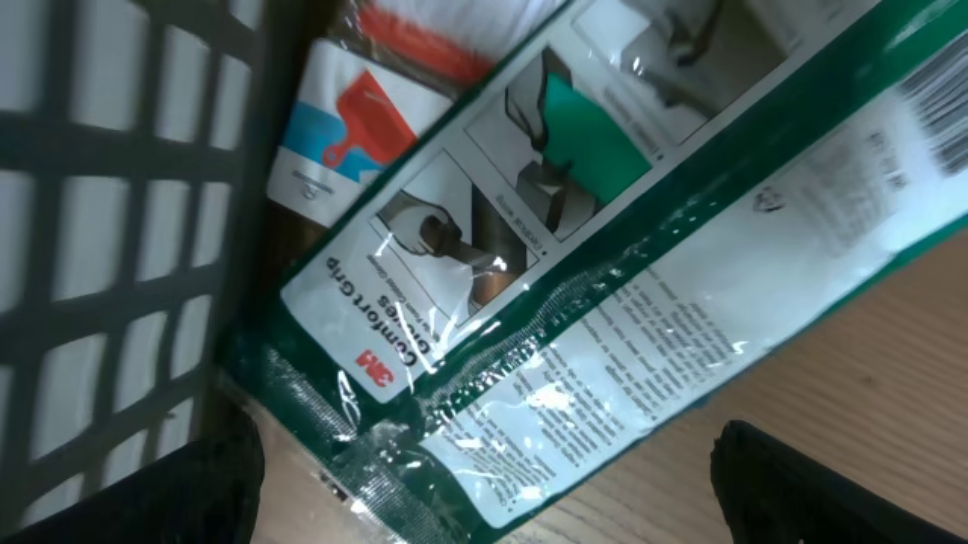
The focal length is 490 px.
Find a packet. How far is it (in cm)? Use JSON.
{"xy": [555, 277], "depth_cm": 17.7}
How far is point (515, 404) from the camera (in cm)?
18.8
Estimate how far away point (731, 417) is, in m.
0.194
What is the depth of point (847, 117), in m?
0.151
